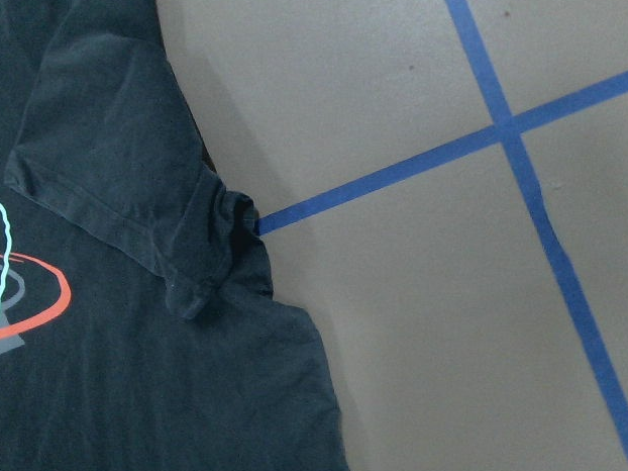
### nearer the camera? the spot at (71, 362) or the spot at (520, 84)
The spot at (520, 84).

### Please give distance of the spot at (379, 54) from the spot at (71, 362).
Approximately 11.1 inches.

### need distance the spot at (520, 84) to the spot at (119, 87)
Approximately 9.2 inches.

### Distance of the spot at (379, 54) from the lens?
Approximately 10.4 inches.

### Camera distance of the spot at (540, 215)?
Approximately 9.5 inches.

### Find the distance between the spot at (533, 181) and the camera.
Approximately 9.5 inches.

